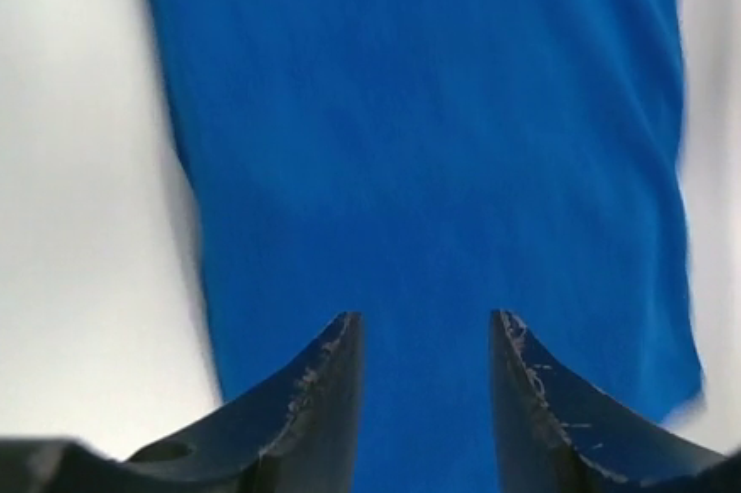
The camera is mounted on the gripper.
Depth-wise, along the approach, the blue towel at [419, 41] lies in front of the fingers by 17.2 centimeters.
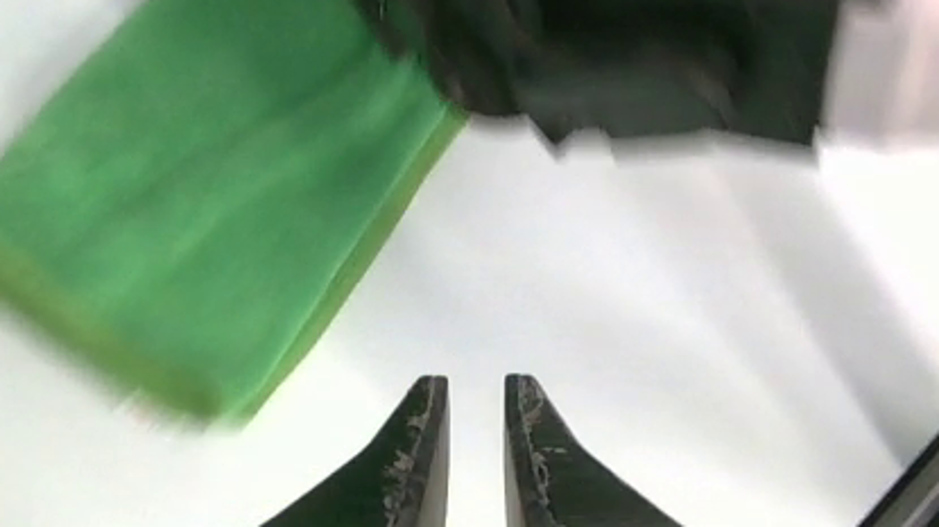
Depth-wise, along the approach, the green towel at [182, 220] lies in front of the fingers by 17.5 centimeters.
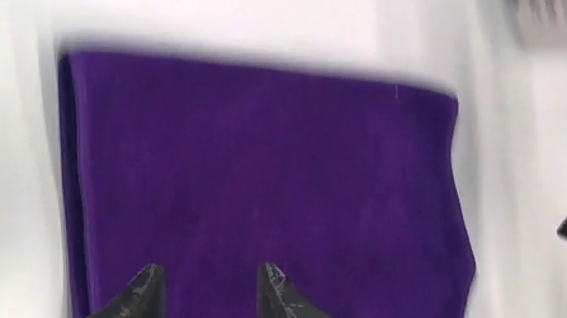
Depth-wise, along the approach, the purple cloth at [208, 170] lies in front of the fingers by 11.4 centimeters.
